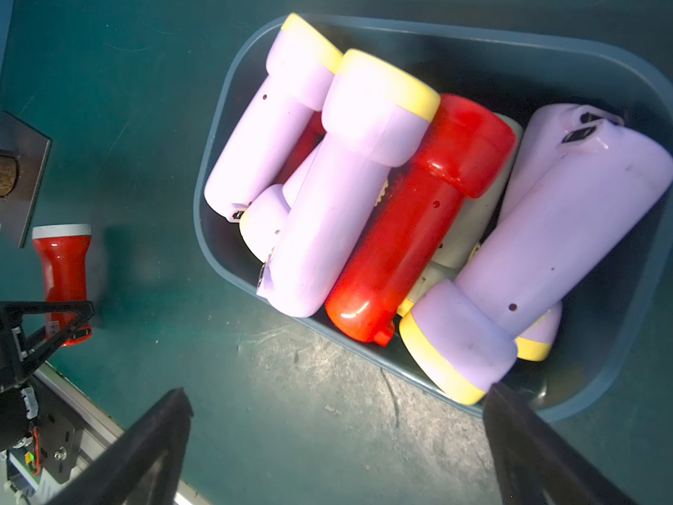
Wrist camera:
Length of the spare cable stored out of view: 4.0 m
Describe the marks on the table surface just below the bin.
Pale scuffs and scratches
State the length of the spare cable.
4.0 m
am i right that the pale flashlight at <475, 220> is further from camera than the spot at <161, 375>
no
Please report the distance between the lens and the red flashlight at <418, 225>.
approx. 157mm
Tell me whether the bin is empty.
No, the bin is not empty.
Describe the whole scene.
A dark blue-grey bin on a green work surface holds a pile of lavender, red and pale grey flashlights, many with yellow rims. To the left, another robot gripper is at a red flashlight with a white end. Two dark, blurry gripper fingers reach in from the bottom edge.
